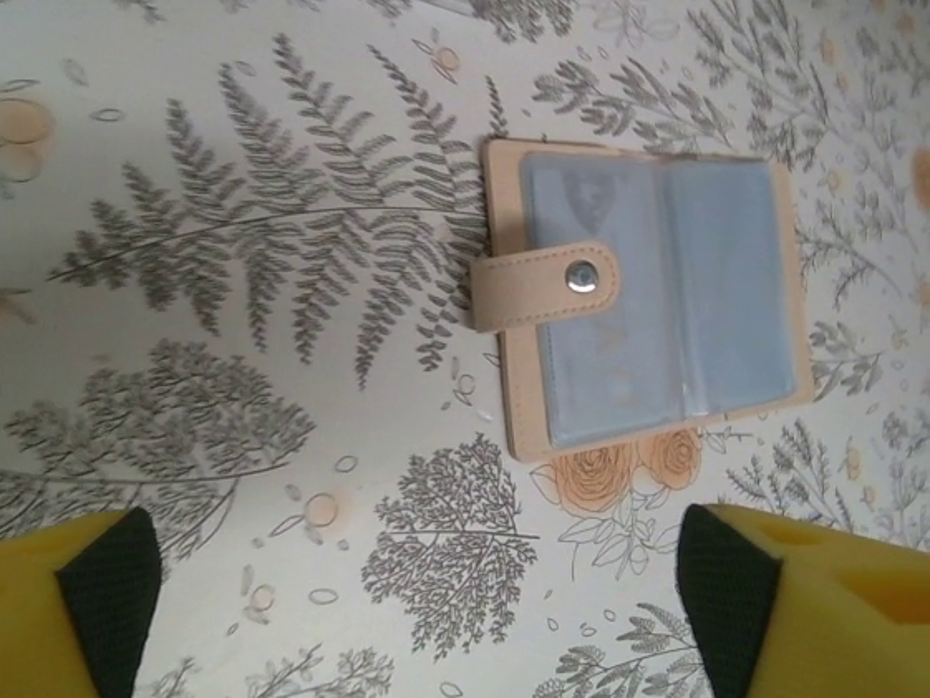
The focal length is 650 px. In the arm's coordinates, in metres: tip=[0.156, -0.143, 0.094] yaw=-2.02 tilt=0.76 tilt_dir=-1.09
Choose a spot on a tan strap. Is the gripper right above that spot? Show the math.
Tan strap: pixel (523, 287)
Spot straight below the gripper: (254, 474)
Error right in the picture ≈ 0.072 m
Error up in the picture ≈ 0.050 m
Picture right, in the arm's axes = (cos(yaw), sin(yaw)) = (cos(-2.02), sin(-2.02)) = (-0.434, -0.901)
Picture up, in the arm's axes = (-sin(yaw), cos(yaw)) = (0.901, -0.434)
Move = error right · picture right + error up · picture up = 0.072 · (-0.434, -0.901) + 0.050 · (0.901, -0.434) = (0.014, -0.087) m
New position = tip + move = (0.156, -0.143) + (0.014, -0.087) = (0.170, -0.230) m
Length of the move = √(0.014² + (-0.087)²) = 0.088 m
Lined up (within 0.02 m)? 0.088 ≥ 0.02, so no
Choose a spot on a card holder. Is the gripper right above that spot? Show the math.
Card holder: pixel (640, 299)
Spot straight below the gripper: (254, 474)
Error right in the picture ≈ 0.135 m
Error up in the picture ≈ 0.053 m
Picture right, in the arm's axes = (cos(yaw), sin(yaw)) = (cos(-2.02), sin(-2.02)) = (-0.434, -0.901)
Picture up, in the arm's axes = (-sin(yaw), cos(yaw)) = (0.901, -0.434)
Move = error right · picture right + error up · picture up = 0.135 · (-0.434, -0.901) + 0.053 · (0.901, -0.434) = (-0.011, -0.145) m
New position = tip + move = (0.156, -0.143) + (-0.011, -0.145) = (0.145, -0.288) m
Length of the move = √((-0.011)² + (-0.145)²) = 0.145 m
Lined up (within 0.02 m)? 0.145 ≥ 0.02, so no
